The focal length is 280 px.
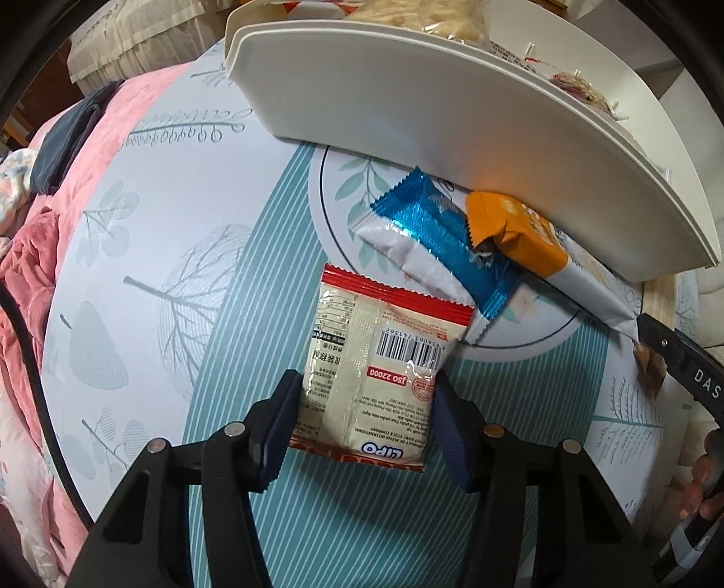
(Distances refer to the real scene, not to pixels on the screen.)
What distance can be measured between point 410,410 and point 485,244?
8.1 centimetres

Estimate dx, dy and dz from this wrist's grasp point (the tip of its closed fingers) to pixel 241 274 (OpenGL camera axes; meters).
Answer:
(-0.061, 0.051, -0.003)

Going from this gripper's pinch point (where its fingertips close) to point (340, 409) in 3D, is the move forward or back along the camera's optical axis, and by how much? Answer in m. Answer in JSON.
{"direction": "back", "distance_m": 0.026}

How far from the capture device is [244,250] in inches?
5.35

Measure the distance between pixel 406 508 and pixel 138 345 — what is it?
0.17 m

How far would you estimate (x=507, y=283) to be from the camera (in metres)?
0.12

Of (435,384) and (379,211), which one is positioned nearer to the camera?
(435,384)

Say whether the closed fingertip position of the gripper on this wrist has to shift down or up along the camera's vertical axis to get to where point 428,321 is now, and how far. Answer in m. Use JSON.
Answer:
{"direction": "up", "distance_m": 0.029}

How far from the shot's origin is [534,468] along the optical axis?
5.9cm

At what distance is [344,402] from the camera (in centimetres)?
10.5

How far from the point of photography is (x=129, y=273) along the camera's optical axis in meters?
0.13

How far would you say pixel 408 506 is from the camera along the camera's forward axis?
113 millimetres

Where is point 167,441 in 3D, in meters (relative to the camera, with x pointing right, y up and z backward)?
(-0.061, -0.042, -0.065)

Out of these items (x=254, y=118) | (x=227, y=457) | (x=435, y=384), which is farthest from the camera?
(x=254, y=118)

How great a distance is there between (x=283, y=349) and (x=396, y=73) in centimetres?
12.9

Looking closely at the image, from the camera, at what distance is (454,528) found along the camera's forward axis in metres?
0.11

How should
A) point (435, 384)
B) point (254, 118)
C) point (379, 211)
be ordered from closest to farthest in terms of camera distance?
point (435, 384) → point (379, 211) → point (254, 118)

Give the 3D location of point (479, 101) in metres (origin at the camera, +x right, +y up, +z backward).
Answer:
(0.045, 0.077, -0.076)

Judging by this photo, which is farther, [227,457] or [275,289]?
[275,289]

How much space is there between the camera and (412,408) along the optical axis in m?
0.10

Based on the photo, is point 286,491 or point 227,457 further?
point 286,491

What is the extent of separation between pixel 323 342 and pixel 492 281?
0.269ft

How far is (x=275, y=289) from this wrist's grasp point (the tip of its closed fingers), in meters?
0.06

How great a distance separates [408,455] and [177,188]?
20.4 centimetres

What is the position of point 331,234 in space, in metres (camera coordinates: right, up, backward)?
(-0.014, 0.037, -0.137)

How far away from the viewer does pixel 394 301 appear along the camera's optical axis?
0.11 m

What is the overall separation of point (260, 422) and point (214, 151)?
0.566ft
